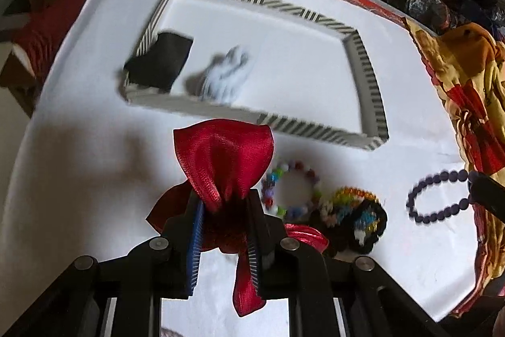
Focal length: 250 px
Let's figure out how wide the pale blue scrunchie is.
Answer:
4.1 cm.
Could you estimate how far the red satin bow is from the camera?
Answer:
10.6 cm.
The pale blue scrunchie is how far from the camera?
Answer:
24.6 cm.
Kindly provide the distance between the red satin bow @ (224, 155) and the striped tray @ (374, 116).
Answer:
29.7 cm.
